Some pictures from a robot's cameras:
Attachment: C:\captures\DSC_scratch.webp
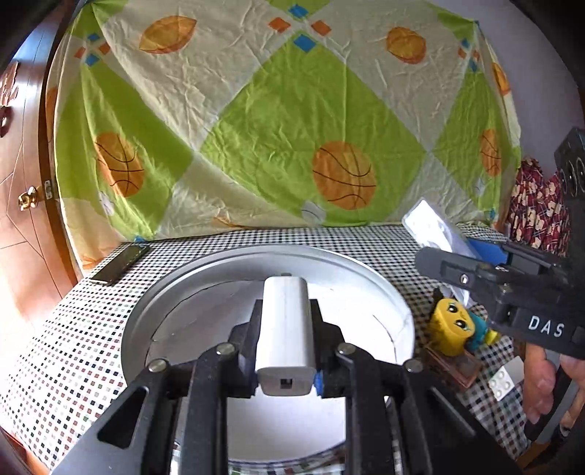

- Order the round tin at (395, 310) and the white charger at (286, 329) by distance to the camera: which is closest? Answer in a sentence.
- Between the white charger at (286, 329) and the round tin at (395, 310), the nearer to the camera turns out to be the white charger.
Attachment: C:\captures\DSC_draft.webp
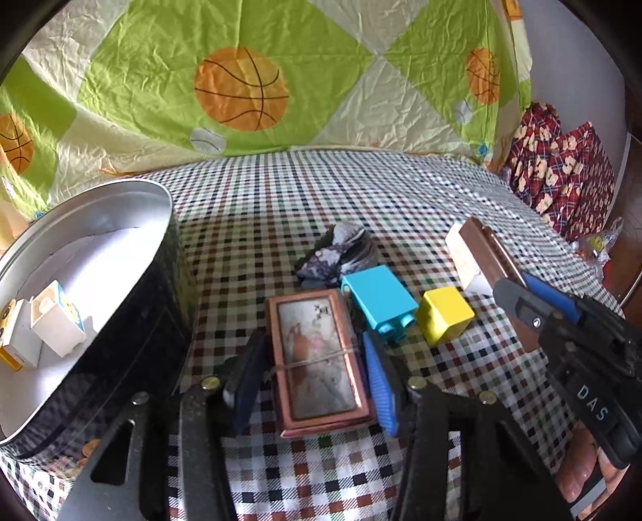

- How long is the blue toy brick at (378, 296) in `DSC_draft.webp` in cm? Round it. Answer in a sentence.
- The longest side of the blue toy brick at (378, 296) in `DSC_draft.webp` is approximately 5 cm.
